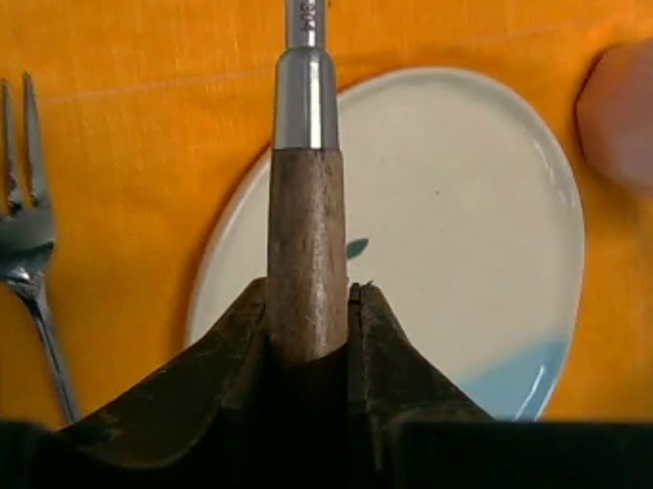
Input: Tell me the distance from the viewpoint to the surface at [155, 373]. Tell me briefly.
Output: Somewhere near 9.9 centimetres.
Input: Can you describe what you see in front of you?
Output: My gripper is holding a utensil with a wooden handle and a shiny metal collar above a pale plate with a light blue patch near its edge. The plate rests on an orange cloth, with a metal fork to the left. A pinkish object is partly visible at the right edge.
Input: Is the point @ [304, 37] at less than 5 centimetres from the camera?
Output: Nope
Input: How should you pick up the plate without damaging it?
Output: Grip the rim gently and keep it level.
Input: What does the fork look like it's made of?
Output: Shiny metal
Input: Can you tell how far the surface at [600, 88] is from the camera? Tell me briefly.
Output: I'd say 34.4 centimetres.
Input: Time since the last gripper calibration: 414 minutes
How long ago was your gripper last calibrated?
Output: 414 minutes ago
